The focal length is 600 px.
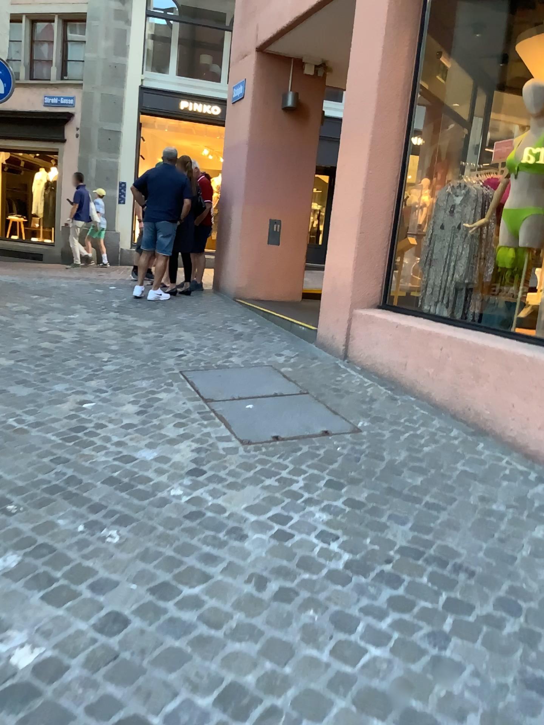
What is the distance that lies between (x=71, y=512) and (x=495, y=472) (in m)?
1.95

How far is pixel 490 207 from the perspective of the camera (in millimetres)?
4270

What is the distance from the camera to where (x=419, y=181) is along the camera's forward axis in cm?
476

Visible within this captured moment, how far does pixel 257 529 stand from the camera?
228 cm

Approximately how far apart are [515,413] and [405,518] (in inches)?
44.5

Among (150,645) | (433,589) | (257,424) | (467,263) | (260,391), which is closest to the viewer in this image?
(150,645)

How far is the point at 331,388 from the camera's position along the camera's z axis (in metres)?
4.10

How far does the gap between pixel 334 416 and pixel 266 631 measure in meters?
1.96

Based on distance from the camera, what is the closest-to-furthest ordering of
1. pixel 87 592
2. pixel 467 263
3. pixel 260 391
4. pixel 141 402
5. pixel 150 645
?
1. pixel 150 645
2. pixel 87 592
3. pixel 141 402
4. pixel 260 391
5. pixel 467 263

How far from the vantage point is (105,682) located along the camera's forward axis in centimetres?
150

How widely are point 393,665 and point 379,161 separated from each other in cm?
384

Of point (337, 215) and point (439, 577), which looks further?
point (337, 215)

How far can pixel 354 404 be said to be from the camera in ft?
12.5

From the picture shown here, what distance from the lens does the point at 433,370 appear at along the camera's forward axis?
3.84 metres

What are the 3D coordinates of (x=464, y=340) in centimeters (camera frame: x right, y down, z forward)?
(116, -9, 359)

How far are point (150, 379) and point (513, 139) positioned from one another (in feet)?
9.37

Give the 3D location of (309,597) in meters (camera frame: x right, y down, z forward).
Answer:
(0.12, 0.77, 1.89)

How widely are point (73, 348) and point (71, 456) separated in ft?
6.97

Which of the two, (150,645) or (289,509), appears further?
(289,509)

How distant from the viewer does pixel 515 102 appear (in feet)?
12.6

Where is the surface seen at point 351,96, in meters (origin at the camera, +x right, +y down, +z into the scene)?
(0.61, -1.96, 4.56)

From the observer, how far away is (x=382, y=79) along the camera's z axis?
14.7 feet
